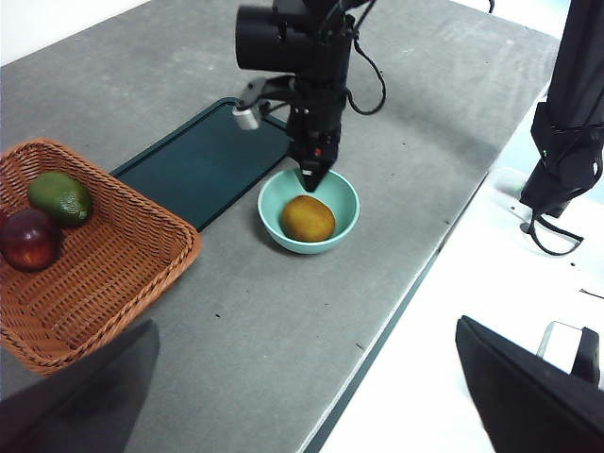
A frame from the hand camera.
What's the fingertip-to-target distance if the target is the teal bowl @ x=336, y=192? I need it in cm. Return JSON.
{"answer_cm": 42.8}
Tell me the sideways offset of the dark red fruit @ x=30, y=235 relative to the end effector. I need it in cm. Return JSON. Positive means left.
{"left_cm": 29.3}
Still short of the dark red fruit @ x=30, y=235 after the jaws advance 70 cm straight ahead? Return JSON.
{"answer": false}
